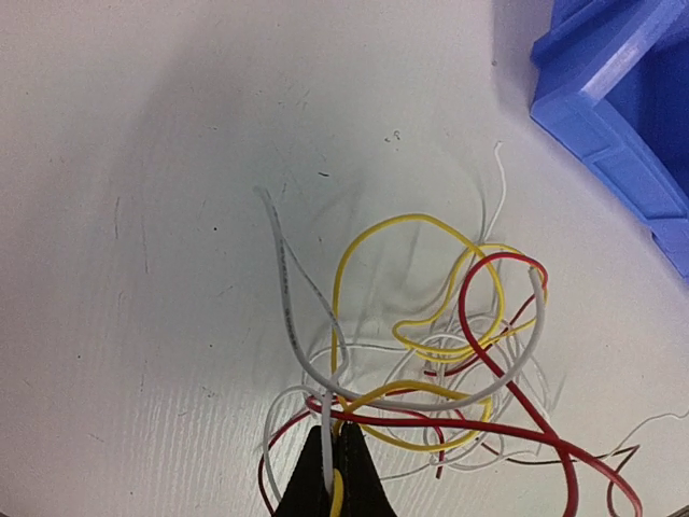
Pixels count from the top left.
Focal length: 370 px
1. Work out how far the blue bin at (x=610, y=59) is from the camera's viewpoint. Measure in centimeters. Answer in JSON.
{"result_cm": 10.7}
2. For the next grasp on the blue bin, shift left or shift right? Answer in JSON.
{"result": "right"}
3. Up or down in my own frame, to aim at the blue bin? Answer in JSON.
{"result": "up"}
